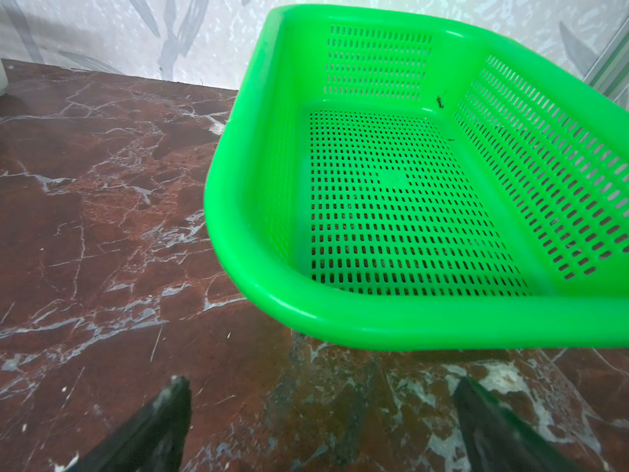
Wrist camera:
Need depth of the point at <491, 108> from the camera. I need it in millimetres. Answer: ~269 millimeters
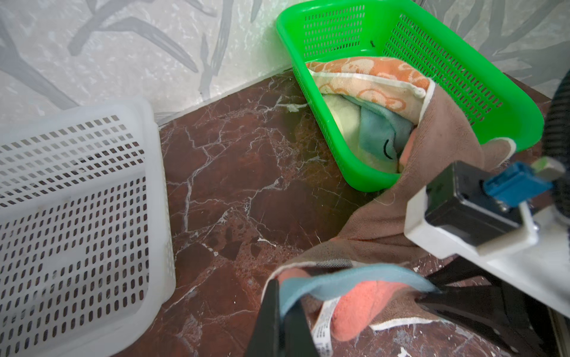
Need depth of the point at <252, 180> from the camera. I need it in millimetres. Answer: ~322 millimeters
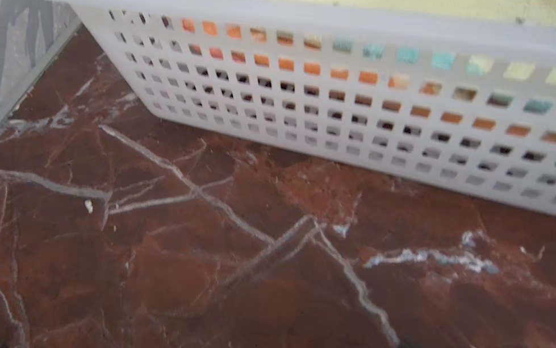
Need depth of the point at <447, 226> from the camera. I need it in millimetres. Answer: ~206 millimeters
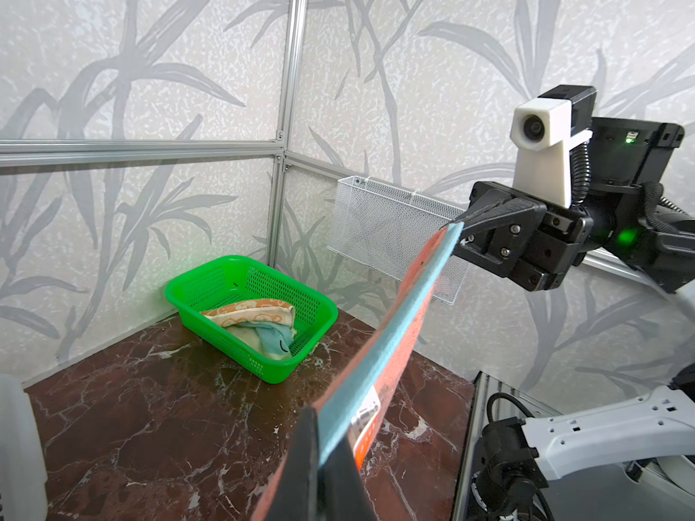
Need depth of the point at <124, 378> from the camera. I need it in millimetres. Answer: ~544 millimeters
